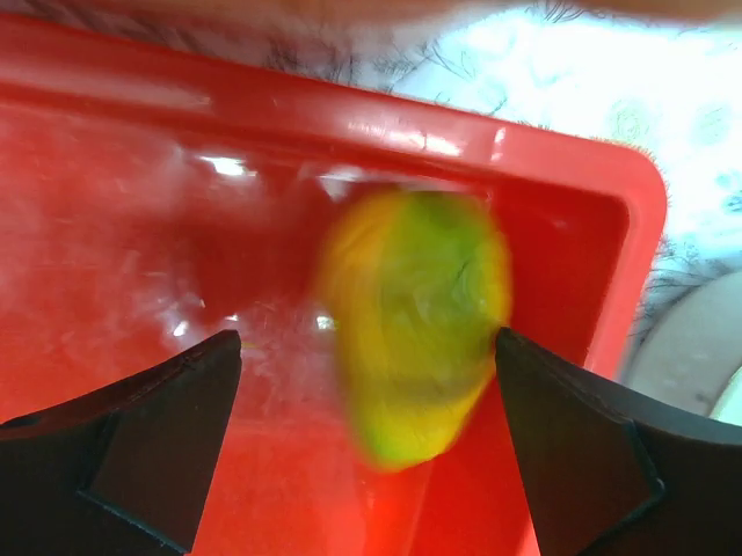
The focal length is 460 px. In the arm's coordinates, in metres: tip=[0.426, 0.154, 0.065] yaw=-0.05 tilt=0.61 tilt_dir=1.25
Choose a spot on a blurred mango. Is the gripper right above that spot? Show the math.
Blurred mango: pixel (412, 324)
Going straight down, the gripper lands at: (367, 341)
Error right in the image ≈ 0.011 m
Error up in the image ≈ 0.011 m
Image right, in the arm's axes = (cos(yaw), sin(yaw)) = (cos(-0.05), sin(-0.05)) = (0.999, -0.050)
Image up, in the arm's axes = (-sin(yaw), cos(yaw)) = (0.050, 0.999)
Move = error right × image right + error up × image up = 0.011 × (0.999, -0.050) + 0.011 × (0.050, 0.999) = (0.012, 0.010) m
Target = tip + move = (0.426, 0.154) + (0.012, 0.010) = (0.438, 0.164) m
Length of the move = √(0.012² + 0.010²) = 0.016 m
Lined up (within 0.02 m)? 0.016 < 0.02, so yes
